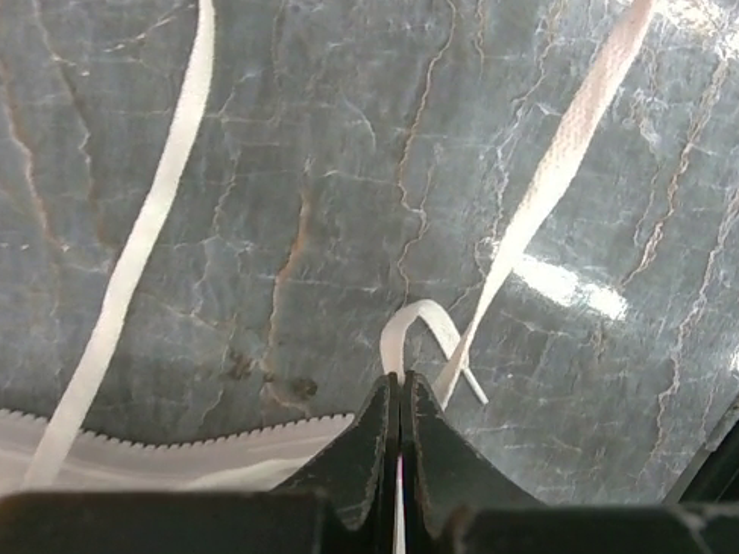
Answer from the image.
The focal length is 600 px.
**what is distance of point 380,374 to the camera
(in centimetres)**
22.9 centimetres.

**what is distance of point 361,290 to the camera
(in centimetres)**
21.9 centimetres.

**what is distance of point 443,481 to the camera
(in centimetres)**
8.1 centimetres.

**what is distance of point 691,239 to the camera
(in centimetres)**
20.5 centimetres.

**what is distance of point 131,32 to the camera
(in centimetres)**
19.8 centimetres.

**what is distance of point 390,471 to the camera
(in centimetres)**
8.6 centimetres.

